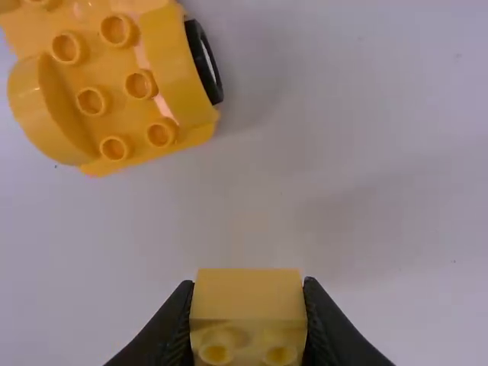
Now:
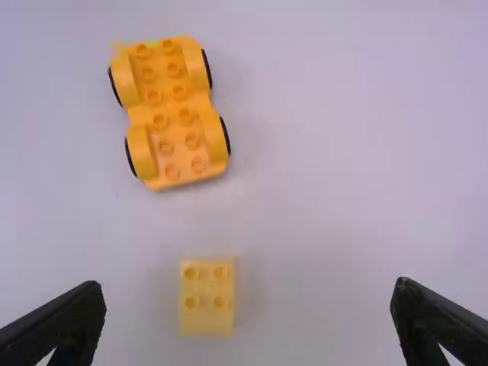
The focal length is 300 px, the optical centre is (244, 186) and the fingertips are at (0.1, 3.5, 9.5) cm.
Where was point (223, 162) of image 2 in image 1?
[207, 123]
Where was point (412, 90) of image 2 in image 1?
out of view
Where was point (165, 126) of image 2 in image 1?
[80, 59]
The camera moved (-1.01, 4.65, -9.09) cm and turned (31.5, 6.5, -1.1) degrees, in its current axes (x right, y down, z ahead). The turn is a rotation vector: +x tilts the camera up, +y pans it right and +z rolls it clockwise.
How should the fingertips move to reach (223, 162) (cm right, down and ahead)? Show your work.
In image 1: (207, 123)
Lens distortion: small
Corrected for the turn = (207, 123) rotated by (-31.5, -6.5, 1.1) degrees = (168, 293)
Disparity in y = 293 − 162 = 131 px
Pixels from centre = 293 − 186 = 107 px
Depth = (focal length × move down − pixels from centre × move ahead) ÷ disparity = (300 × 4.65 − 107 × (-9.09)) ÷ 131 = (1395 − (-972.63)) ÷ 131 = 2367.63 ÷ 131 = 18.1 cm
Right of the camera = (x − centre x) × depth ÷ focal length = (223 − 244) × 18.1 ÷ 300 = -1.3 cm
Down from the camera = (y − centre y) × depth ÷ focal length = (162 − 186) × 18.1 ÷ 300 = -1.4 cm
Offset = (right, down, depth) − fingertips = (-1.3, -1.4, 18.1) − (0.1, 3.5, 9.5) = (-1.4, -4.9, 8.6) cm
Between the fingers? no
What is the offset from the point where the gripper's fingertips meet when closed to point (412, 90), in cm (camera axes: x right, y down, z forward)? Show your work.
In image 1: out of view, so can't triangulate
Depth by eye ≈ 22.6 cm
Right of the camera = (x − centre x) × depth ÷ focal length = (412 − 244) × 22.6 ÷ 300 = 12.7 cm
Down from the camera = (y − centre y) × depth ÷ focal length = (90 − 186) × 22.6 ÷ 300 = -7.2 cm
Offset = (right, down, depth) − fingertips = (12.7, -7.2, 22.6) − (0.1, 3.5, 9.5) = (12.6, -10.7, 13.1) cm
Between the fingers? no
